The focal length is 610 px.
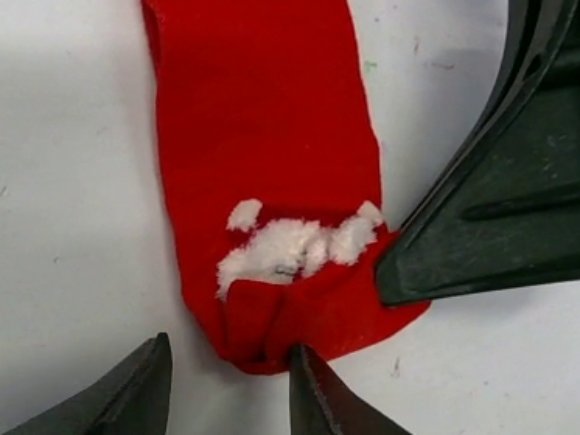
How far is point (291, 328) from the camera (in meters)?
0.17

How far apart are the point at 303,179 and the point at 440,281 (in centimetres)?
5.3

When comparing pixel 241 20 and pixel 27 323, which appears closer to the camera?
pixel 27 323

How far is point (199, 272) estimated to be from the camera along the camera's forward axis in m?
0.17

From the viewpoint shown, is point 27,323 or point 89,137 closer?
point 27,323

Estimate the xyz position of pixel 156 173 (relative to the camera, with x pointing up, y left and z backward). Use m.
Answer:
(0.012, 0.037, -0.168)

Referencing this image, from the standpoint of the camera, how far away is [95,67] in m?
0.16

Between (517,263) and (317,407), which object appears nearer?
(317,407)

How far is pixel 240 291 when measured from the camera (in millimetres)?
166

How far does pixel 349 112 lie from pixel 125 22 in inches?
3.12

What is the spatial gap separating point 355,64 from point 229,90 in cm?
5.9

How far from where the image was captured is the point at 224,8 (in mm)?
189

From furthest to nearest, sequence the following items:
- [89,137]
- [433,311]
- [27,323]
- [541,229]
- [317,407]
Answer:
1. [433,311]
2. [541,229]
3. [89,137]
4. [27,323]
5. [317,407]

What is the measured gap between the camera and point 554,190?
0.18m

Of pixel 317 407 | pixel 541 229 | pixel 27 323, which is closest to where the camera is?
pixel 317 407

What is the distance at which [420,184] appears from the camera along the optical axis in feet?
0.77

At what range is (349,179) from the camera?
0.20 meters

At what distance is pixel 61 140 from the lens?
154 mm

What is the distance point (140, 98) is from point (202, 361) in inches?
2.94

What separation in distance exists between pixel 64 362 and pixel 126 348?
0.054 feet

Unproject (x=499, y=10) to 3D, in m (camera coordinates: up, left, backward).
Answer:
(0.094, -0.096, -0.295)

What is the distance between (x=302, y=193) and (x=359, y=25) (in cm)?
7.9

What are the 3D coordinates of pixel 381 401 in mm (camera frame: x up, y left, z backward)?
(-62, -31, -201)
